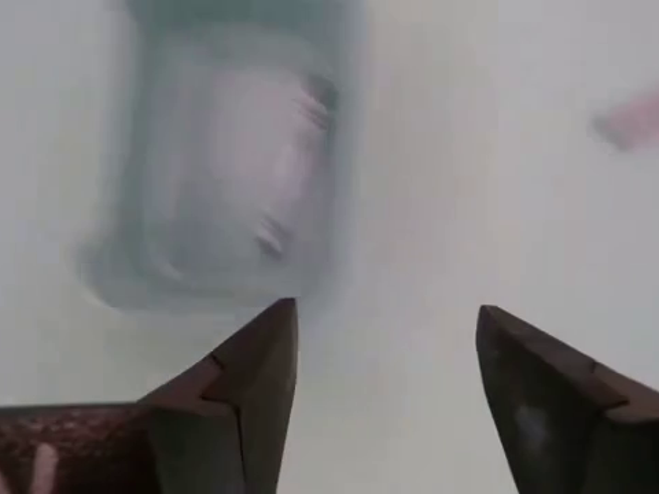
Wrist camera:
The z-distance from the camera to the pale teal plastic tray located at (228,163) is 23.0 centimeters.
